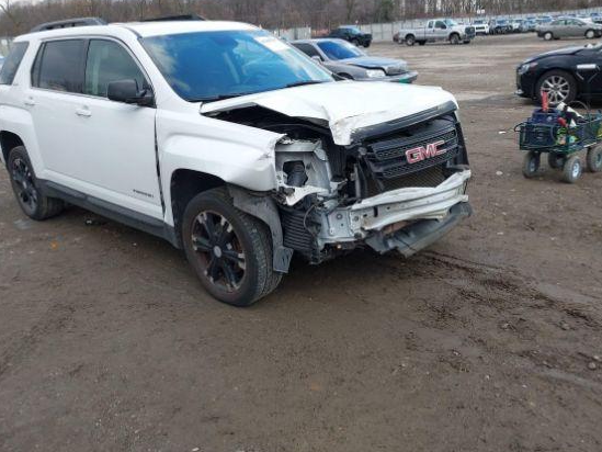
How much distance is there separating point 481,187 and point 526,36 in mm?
53477

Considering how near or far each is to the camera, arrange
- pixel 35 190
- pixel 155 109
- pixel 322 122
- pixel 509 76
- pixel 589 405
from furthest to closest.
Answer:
pixel 509 76 → pixel 35 190 → pixel 155 109 → pixel 322 122 → pixel 589 405

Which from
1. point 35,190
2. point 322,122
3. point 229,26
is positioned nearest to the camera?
point 322,122

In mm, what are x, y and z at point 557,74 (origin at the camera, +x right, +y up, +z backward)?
(4993, 2956, -11469)

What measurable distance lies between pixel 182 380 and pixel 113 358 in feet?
1.93

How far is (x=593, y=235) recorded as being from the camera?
17.5 ft

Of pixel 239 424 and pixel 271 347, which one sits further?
pixel 271 347

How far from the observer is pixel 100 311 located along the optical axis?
4467 millimetres

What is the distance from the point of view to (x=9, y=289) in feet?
16.4

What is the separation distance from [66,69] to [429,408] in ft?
14.4

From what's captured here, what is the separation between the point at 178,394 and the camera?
11.1ft

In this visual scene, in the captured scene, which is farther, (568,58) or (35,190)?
(568,58)

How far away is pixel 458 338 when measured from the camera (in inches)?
148

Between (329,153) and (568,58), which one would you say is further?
(568,58)

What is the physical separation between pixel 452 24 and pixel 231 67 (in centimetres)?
4881

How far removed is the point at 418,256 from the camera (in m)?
5.06

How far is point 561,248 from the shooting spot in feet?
16.7

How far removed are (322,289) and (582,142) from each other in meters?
4.05

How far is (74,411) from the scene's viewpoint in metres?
3.27

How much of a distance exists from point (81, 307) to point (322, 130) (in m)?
2.35

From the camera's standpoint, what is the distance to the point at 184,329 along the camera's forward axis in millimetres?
4071

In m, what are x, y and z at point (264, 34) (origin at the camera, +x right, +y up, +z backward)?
(-0.34, 1.78, -5.45)

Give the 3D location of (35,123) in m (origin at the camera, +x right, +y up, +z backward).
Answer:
(-2.66, 1.03, -5.86)
